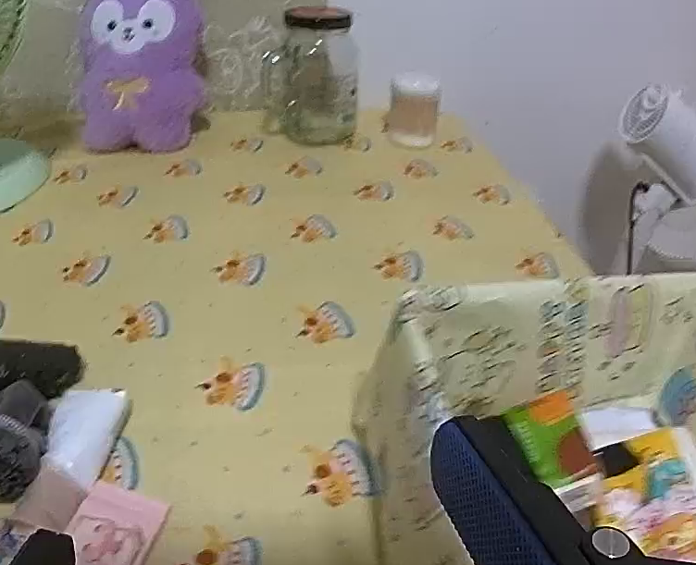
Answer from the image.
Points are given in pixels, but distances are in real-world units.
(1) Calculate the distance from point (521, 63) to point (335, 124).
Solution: about 12.4 in
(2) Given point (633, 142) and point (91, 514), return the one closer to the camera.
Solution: point (91, 514)
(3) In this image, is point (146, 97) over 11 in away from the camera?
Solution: yes
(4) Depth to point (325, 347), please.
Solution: about 13.8 in
